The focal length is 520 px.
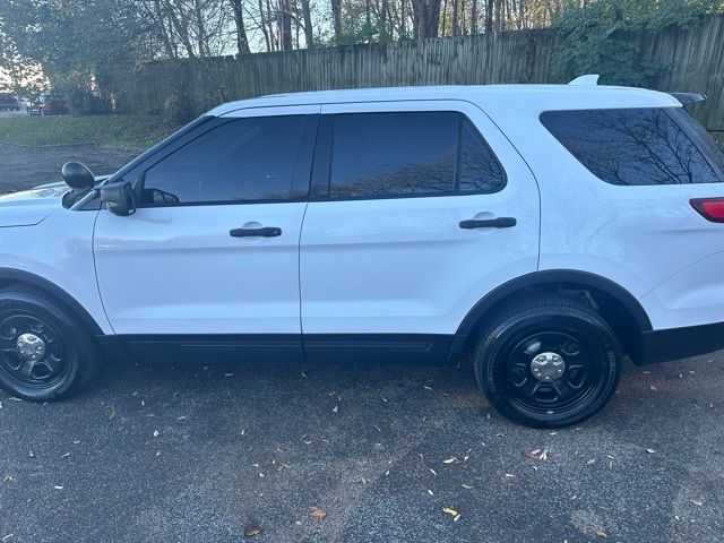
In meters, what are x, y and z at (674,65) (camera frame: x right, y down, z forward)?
(5.86, -3.87, 9.70)

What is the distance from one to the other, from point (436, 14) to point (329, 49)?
3.93 metres

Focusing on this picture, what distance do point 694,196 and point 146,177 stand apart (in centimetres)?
300

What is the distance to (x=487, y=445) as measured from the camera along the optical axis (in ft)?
9.55

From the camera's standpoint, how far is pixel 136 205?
299 centimetres

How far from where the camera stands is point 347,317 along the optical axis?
9.83 feet

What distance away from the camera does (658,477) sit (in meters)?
2.62

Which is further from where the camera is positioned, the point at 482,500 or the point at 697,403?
the point at 697,403

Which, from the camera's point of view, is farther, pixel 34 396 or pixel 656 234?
pixel 34 396

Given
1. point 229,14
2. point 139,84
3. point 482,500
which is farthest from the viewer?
point 139,84

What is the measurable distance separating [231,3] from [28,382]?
15.0m

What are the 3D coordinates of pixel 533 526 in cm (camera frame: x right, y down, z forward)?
(78, 115, 234)

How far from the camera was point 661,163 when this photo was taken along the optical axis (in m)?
2.74

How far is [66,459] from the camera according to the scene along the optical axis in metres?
2.88

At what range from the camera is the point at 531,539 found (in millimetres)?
2273

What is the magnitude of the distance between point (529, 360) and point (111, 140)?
17.4 meters

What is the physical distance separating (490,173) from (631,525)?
5.96 feet

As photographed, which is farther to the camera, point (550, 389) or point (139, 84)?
point (139, 84)

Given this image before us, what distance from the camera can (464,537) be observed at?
7.53ft

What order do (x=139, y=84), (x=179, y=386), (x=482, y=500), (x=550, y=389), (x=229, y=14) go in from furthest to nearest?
(x=139, y=84) > (x=229, y=14) > (x=179, y=386) > (x=550, y=389) > (x=482, y=500)

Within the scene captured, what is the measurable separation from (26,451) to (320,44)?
1649 centimetres

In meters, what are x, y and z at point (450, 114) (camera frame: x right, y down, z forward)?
(0.49, -0.87, 2.87)

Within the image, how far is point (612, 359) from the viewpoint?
289 cm
